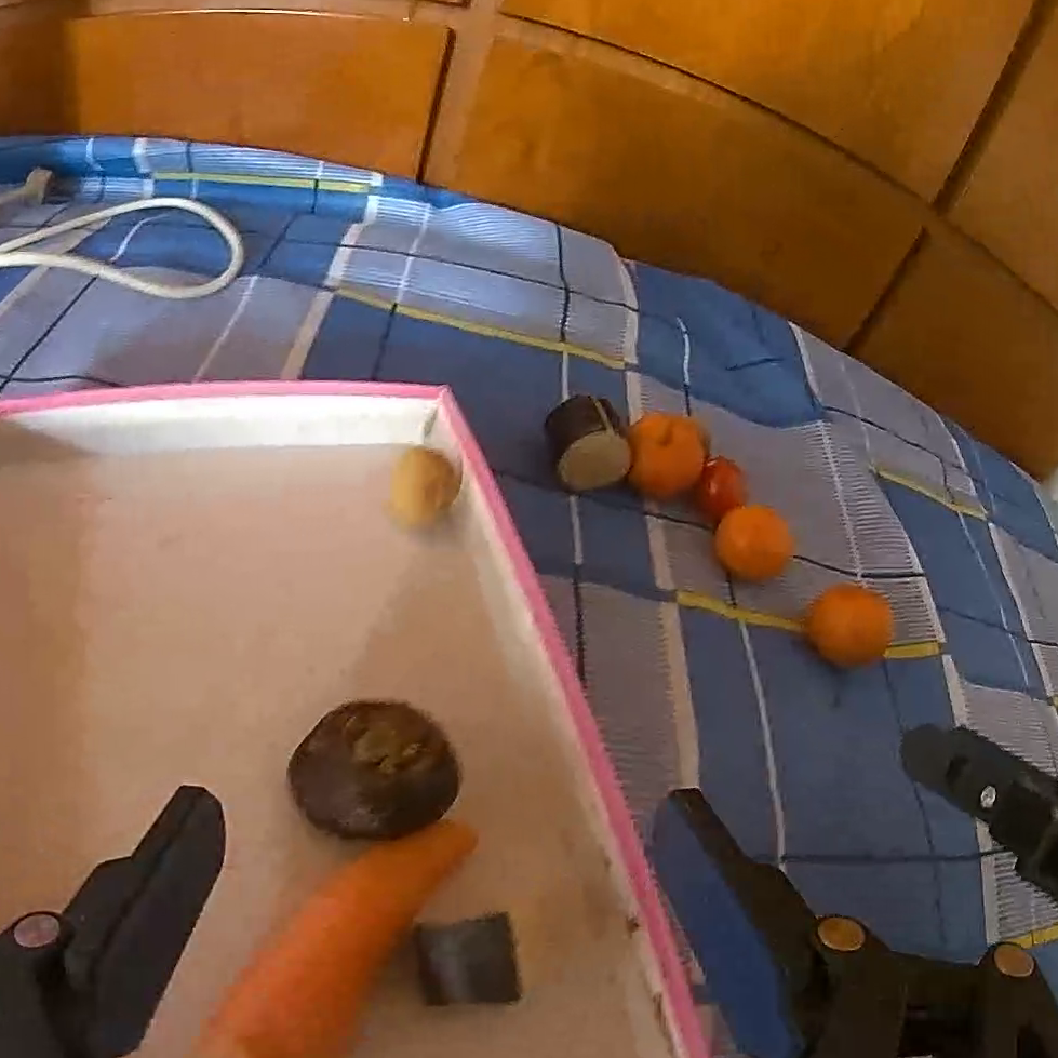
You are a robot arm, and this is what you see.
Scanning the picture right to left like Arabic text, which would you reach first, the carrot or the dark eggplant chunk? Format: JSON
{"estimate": "the dark eggplant chunk"}
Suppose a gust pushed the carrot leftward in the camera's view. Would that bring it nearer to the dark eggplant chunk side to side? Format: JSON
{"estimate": "no"}
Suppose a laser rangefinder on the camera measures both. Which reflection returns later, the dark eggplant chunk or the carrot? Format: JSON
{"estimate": "the dark eggplant chunk"}
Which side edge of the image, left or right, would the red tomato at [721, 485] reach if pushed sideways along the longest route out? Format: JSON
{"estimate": "left"}
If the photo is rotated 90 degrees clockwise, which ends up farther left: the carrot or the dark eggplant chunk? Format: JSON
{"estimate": "the carrot"}
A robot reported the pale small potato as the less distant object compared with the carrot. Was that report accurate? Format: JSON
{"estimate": "no"}
